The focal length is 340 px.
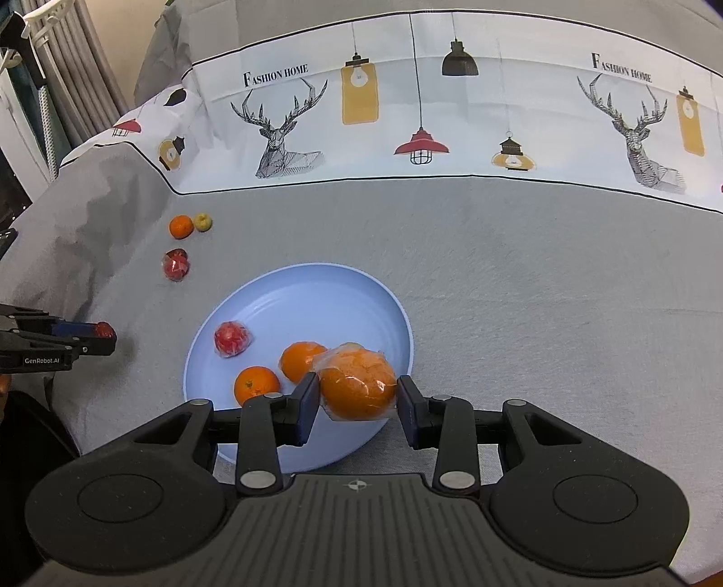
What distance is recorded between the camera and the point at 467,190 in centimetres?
39.8

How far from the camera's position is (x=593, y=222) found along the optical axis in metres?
0.327

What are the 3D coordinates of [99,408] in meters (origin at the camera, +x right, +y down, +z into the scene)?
(-0.295, 0.120, 0.285)

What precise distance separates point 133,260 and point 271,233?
9.79 inches

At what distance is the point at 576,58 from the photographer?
0.348m

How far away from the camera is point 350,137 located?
49.9 cm

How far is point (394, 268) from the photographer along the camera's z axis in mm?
339

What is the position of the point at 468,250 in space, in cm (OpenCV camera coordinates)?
(11.3, -5.5, 33.5)

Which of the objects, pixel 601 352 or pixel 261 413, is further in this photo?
pixel 601 352

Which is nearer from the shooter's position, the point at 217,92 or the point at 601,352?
the point at 601,352

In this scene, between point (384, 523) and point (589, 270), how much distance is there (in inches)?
13.45

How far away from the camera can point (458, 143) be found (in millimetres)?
451

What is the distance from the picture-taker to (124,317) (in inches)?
14.50

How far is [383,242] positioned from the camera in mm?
367

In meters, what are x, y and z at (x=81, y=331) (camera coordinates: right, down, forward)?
(-0.265, 0.026, 0.240)

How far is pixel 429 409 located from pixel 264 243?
0.352 metres

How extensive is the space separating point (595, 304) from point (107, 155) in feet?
2.278

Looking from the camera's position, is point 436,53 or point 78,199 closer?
point 78,199

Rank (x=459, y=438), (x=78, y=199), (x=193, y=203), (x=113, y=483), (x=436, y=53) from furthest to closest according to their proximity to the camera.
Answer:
(x=193, y=203)
(x=436, y=53)
(x=78, y=199)
(x=459, y=438)
(x=113, y=483)

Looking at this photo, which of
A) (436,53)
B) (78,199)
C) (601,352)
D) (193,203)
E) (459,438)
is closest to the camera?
(459,438)

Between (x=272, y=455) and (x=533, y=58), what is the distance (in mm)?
597

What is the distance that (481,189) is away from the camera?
1.296 feet

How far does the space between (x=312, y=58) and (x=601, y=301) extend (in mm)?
566
